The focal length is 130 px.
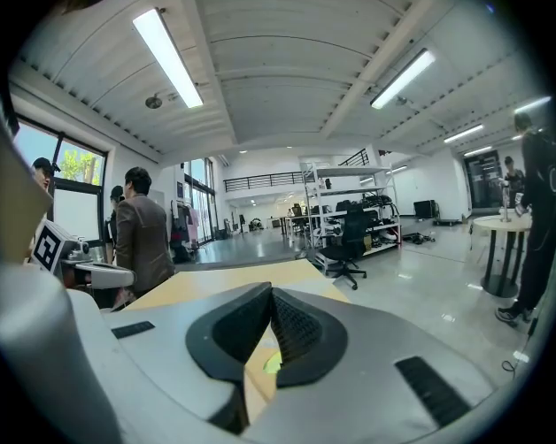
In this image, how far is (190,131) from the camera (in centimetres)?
185.9

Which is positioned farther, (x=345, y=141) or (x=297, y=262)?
(x=345, y=141)

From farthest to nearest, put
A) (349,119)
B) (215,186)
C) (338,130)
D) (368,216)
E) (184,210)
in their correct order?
(215,186) → (184,210) → (338,130) → (349,119) → (368,216)

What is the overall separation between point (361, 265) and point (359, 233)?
0.80 meters

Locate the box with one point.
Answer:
[257, 379]

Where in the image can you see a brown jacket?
[139, 234]

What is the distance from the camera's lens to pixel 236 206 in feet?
16.12

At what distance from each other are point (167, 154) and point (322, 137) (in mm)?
3494

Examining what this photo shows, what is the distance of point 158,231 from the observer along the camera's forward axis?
751mm

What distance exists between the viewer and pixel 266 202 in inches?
197.03

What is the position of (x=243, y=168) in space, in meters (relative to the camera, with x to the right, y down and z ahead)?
(-1.278, -1.963, 4.597)

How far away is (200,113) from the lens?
5.018 feet

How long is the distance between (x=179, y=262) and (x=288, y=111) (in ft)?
12.73

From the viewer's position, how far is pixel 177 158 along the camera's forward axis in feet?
7.57

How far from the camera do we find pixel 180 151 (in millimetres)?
2289

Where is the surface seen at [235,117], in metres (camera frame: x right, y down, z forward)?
(-0.712, -1.752, 1.821)

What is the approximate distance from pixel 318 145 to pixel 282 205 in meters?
2.71

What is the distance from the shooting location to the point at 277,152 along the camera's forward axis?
15.591 feet

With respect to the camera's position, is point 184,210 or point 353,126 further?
point 184,210
